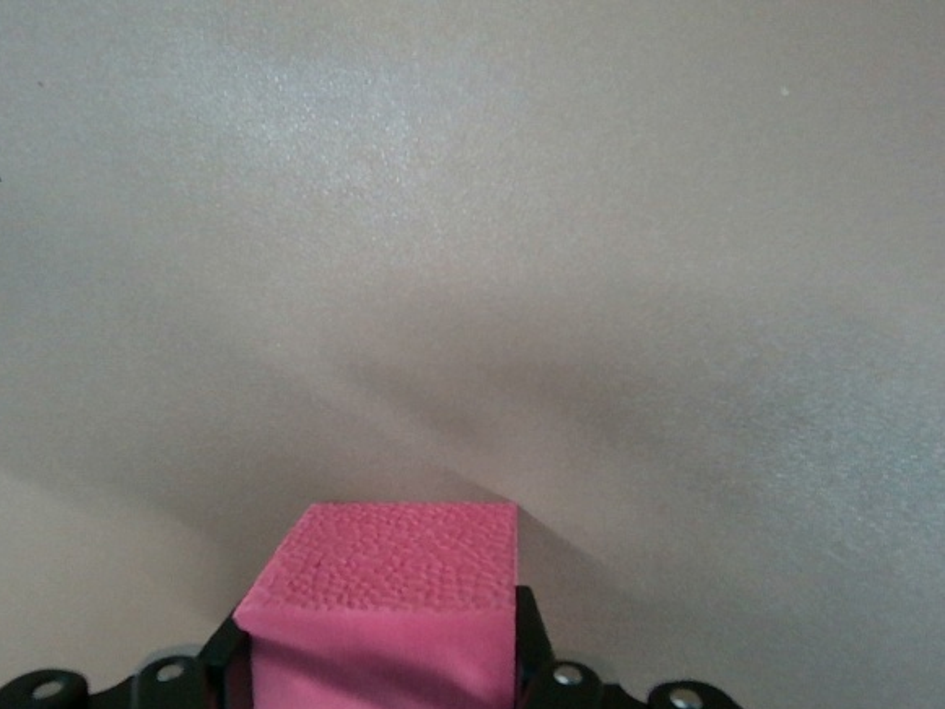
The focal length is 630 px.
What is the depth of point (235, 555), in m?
0.192
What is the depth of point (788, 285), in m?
0.155
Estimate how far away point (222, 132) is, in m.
0.166
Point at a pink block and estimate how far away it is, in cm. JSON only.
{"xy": [379, 613], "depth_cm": 12.6}
